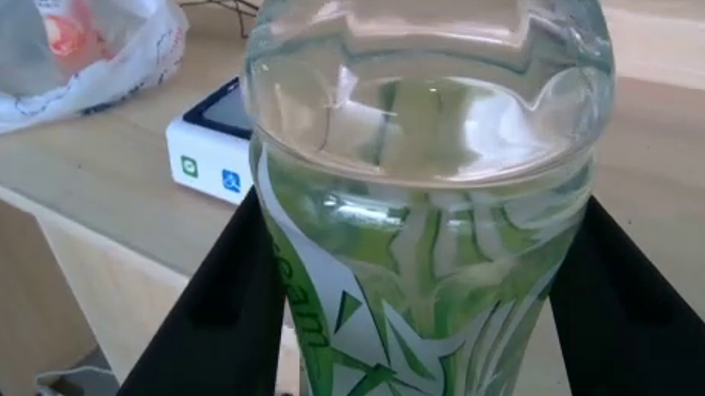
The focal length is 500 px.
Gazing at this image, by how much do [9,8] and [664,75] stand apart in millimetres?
798

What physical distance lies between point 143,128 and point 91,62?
6.38 inches

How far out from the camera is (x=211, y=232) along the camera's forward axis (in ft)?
1.286

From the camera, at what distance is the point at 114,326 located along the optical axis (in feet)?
1.670

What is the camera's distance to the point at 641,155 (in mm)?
434

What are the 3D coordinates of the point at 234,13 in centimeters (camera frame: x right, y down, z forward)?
(-18.8, -29.7, 81.1)

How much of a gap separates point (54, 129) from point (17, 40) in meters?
0.234

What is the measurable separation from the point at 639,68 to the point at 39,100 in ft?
2.135

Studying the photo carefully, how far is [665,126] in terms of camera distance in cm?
47.0

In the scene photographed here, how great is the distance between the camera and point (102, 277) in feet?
1.406

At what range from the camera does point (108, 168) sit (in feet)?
1.557

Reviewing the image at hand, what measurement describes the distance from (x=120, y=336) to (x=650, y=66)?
0.632 meters

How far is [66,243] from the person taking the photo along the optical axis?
0.431 meters

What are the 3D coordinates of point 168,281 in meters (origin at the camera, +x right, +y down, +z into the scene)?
(-0.127, 0.058, 0.355)

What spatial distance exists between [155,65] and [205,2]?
0.317m

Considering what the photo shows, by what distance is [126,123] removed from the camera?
0.546 metres

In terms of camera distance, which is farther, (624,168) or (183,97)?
(183,97)

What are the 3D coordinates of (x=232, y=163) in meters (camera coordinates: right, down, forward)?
(-0.086, -0.025, 0.369)

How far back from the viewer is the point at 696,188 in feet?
1.290

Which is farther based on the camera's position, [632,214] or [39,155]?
[39,155]
